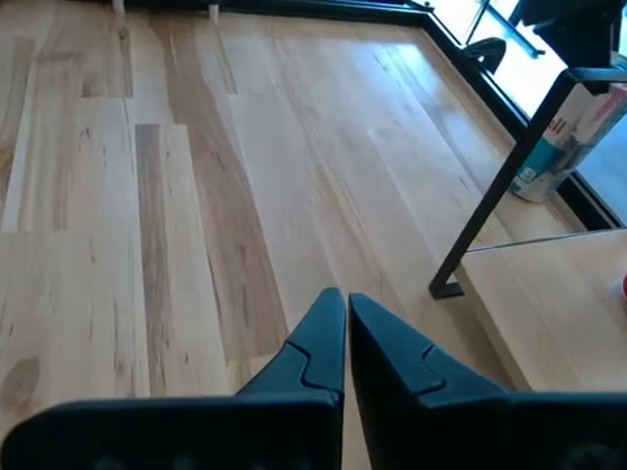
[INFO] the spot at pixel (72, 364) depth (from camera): 241 mm
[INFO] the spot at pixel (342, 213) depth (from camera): 360 mm
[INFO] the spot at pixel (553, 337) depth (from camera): 267 mm
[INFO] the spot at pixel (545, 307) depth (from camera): 281 mm
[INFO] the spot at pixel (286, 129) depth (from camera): 415 mm
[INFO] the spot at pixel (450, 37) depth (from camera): 591 mm
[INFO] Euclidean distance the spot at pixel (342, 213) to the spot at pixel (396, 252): 56 mm
